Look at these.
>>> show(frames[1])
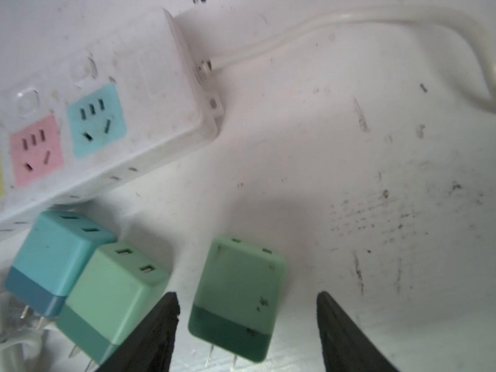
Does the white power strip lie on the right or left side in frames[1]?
left
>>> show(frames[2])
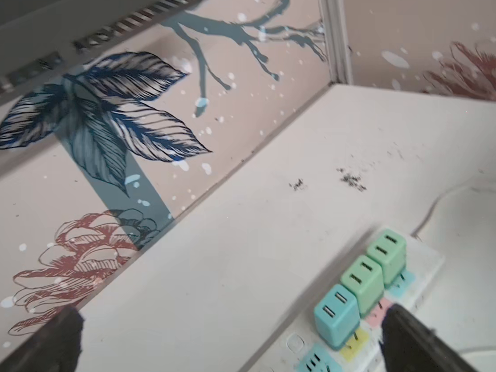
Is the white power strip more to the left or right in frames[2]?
right
